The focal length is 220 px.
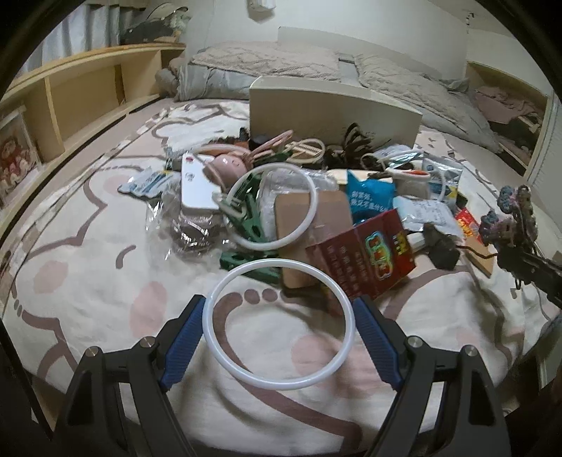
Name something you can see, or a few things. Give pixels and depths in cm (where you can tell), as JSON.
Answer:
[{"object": "white plastic ring", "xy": [224, 345]}, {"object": "red carton", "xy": [369, 256], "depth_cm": 14.3}]

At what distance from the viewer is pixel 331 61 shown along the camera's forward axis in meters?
0.769

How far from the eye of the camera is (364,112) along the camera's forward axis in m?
0.283

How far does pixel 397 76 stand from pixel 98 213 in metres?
1.263

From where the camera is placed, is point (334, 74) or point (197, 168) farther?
point (334, 74)

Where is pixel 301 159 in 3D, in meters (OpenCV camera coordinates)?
(0.024, -0.090, 0.226)

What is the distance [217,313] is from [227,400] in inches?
2.41

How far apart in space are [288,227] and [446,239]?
6.91 inches

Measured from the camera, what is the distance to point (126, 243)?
6.73 inches

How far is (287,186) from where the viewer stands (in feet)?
0.645

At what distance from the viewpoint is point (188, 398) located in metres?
0.095

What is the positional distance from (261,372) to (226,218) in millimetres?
121

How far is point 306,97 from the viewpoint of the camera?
0.269 m

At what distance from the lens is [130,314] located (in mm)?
123

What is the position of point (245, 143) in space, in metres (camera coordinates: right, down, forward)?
(-0.050, -0.144, 0.295)

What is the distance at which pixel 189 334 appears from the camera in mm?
86

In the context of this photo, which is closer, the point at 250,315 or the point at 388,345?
the point at 388,345

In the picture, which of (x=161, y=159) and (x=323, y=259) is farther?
(x=161, y=159)
